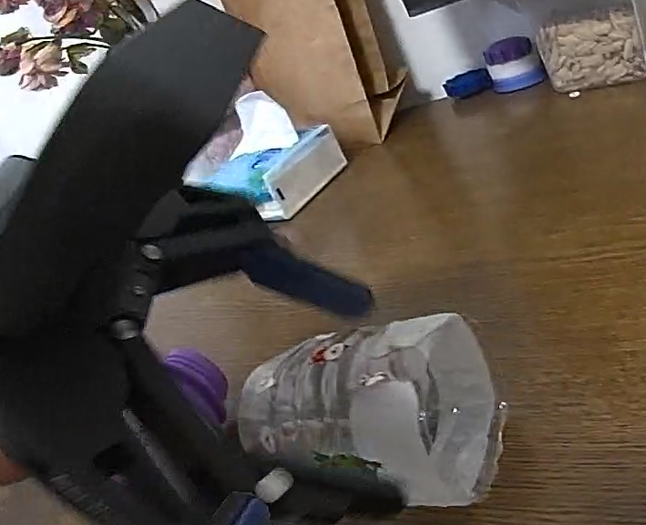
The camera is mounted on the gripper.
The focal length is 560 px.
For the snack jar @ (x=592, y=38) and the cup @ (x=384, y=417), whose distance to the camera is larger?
The snack jar is further.
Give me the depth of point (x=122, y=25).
Around 66.0 cm.
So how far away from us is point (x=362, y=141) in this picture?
Point (x=362, y=141) sits about 60.6 cm away.
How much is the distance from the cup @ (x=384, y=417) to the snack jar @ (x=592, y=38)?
Straight line: 41.9 cm.
